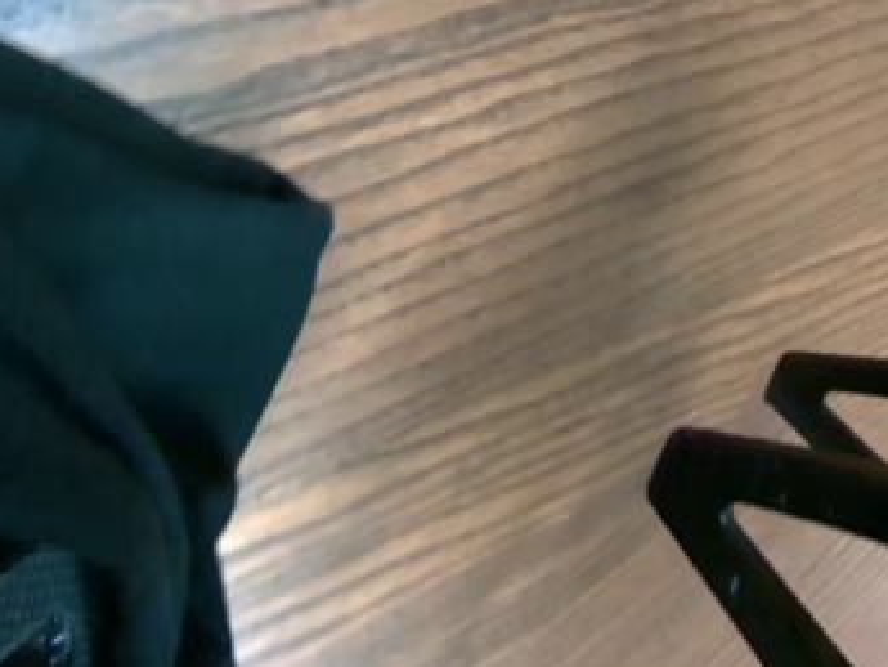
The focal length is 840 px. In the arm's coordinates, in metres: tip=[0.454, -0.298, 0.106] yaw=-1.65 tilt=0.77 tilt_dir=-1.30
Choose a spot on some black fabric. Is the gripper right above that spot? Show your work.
Black fabric: at (9, 284)
Spot straight below the gripper: (172, 312)
Gap right in the image: about -0.029 m
Gap up in the image: about 0.012 m
Image right, in the arm's axes = (cos(yaw), sin(yaw)) = (cos(-1.65), sin(-1.65)) = (-0.079, -0.997)
Image up, in the arm's axes = (-sin(yaw), cos(yaw)) = (0.997, -0.079)
Move = gap right * image right + gap up * image up = -0.029 * (-0.079, -0.997) + 0.012 * (0.997, -0.079) = (0.014, 0.028) m
Target = tip + move = (0.454, -0.298) + (0.014, 0.028) = (0.468, -0.270) m
Distance to move = sqrt(0.014^2 + 0.028^2) = 0.031 m
Lined up (within 0.02 m)? 0.031 >= 0.02, so no
